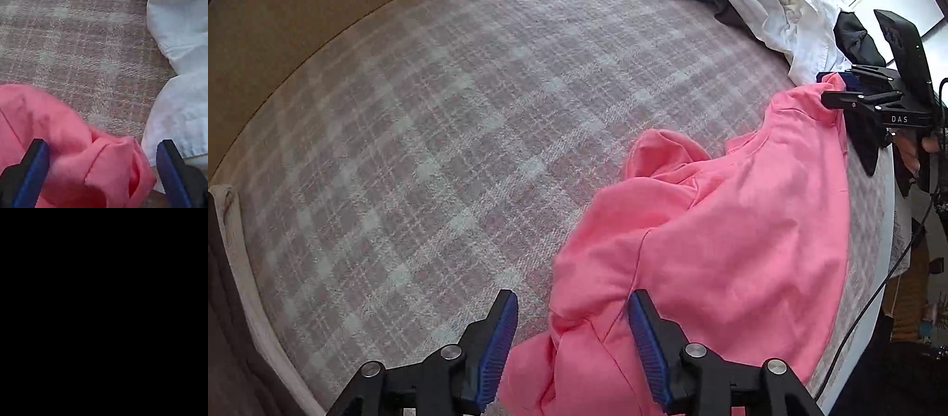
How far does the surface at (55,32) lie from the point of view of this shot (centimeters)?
17.2 cm

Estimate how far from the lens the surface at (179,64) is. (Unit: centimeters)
12.9 cm

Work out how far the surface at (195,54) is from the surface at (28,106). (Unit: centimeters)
10.0 cm

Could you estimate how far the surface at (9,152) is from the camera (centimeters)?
13.8 cm

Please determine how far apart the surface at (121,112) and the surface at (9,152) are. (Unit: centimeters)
7.3 cm

